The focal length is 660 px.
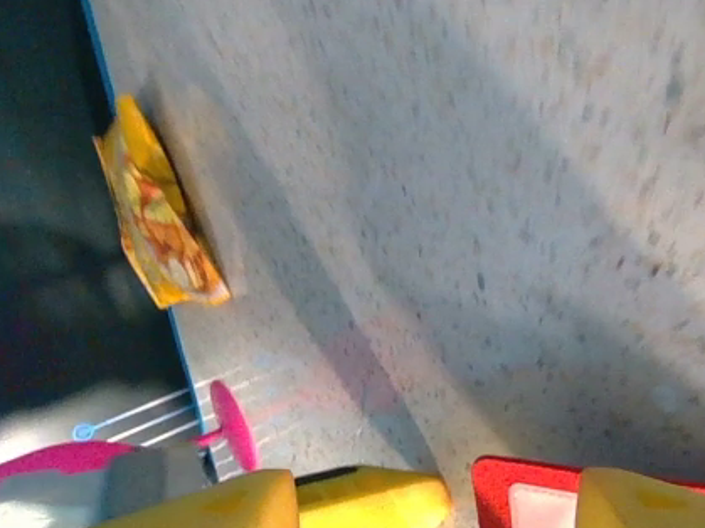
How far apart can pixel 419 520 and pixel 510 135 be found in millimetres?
159

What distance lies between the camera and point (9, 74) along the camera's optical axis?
529mm

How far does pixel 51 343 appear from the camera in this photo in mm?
587

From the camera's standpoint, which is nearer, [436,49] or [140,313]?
[436,49]

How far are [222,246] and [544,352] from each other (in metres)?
0.253

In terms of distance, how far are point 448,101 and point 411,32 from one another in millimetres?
23

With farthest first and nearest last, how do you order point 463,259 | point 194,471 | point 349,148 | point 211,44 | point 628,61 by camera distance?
point 211,44 > point 349,148 > point 463,259 > point 194,471 > point 628,61

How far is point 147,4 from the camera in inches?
14.91

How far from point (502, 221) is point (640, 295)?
0.046 meters

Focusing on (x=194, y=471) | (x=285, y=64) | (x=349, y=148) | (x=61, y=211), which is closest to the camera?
(x=194, y=471)

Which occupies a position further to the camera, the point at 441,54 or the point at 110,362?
the point at 110,362

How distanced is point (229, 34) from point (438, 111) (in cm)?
14.5

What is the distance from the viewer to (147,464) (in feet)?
0.566

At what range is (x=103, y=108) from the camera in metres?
0.568

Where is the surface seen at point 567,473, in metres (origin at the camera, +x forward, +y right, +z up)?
(0.141, 0.047, -0.046)

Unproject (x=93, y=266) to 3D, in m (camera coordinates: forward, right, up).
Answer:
(0.590, -0.220, -0.002)

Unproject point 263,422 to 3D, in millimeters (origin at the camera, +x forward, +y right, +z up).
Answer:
(437, -57, -103)

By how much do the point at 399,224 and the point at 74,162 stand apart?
1.394ft

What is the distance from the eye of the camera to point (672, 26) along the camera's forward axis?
0.119 m

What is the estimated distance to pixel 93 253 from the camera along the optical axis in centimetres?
58.8

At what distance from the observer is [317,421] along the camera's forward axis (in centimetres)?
35.2

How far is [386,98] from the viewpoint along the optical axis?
0.208m

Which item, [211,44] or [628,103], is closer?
[628,103]
